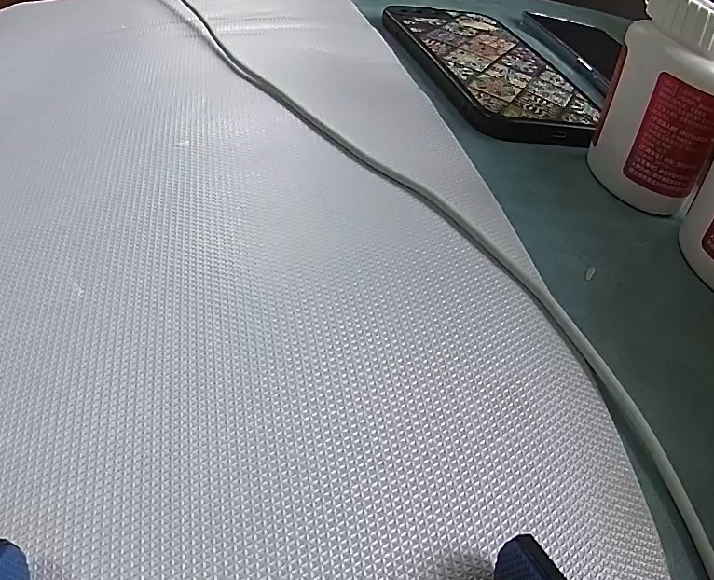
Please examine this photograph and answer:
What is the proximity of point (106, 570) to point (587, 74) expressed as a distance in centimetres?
34.9

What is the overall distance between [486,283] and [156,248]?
10.2 cm

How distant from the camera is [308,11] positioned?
1.120 ft

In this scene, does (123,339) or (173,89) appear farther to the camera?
(173,89)

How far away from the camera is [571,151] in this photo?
0.247m

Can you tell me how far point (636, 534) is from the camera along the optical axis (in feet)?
0.399

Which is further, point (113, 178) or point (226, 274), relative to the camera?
point (113, 178)

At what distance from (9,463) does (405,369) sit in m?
0.102

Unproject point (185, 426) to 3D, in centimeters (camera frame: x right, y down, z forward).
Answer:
(-4.0, 3.2, 12.7)

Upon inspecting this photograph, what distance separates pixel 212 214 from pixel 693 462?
0.544 ft

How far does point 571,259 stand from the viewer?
189 millimetres

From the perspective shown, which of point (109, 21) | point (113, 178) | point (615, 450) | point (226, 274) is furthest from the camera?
point (109, 21)

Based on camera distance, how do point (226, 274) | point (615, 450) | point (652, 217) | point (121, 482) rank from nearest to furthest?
1. point (121, 482)
2. point (615, 450)
3. point (226, 274)
4. point (652, 217)

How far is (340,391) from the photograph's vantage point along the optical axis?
14.0cm

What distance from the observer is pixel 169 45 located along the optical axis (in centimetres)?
29.3

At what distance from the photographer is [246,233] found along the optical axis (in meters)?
0.179

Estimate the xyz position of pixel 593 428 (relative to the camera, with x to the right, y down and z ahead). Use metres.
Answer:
(0.065, 0.034, 0.142)

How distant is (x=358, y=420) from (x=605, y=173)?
0.161 metres

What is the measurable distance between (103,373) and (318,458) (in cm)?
5.9

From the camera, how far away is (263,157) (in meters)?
0.211

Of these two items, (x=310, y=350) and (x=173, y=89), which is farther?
(x=173, y=89)

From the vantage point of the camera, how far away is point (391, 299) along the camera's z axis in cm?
16.5

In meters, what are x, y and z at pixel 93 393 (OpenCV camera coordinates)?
(-0.065, 0.025, 0.130)
